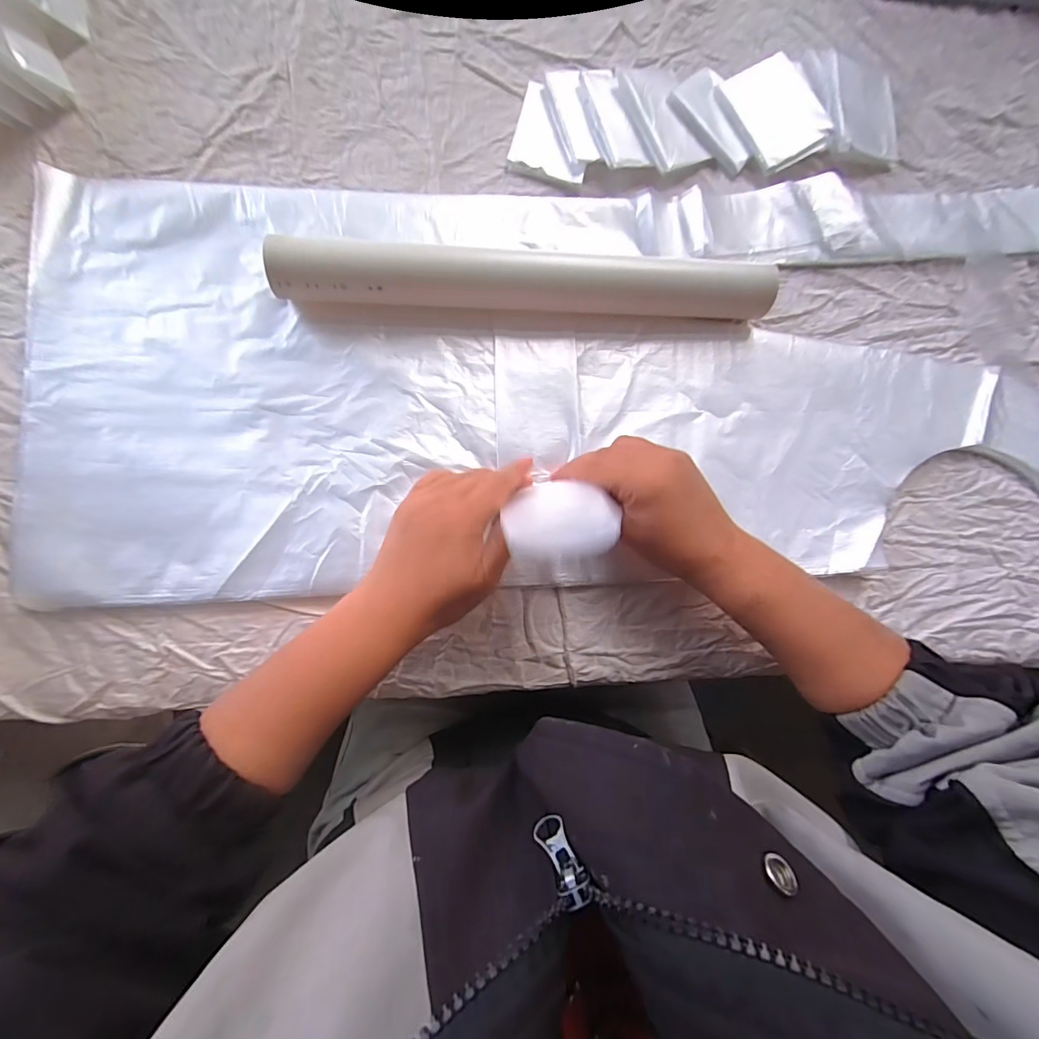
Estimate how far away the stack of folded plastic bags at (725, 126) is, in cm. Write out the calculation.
Edges: (512, 136), (894, 112)
Actual size ≈ 32.2 cm
Size in pixels = √((894 - 512)² + (136 - 112)²) = 383 px
Focal length ≈ 460 px
Depth = focal length · actual size / size in pixels = 460 · 32.2 / 383 = 38.7 cm
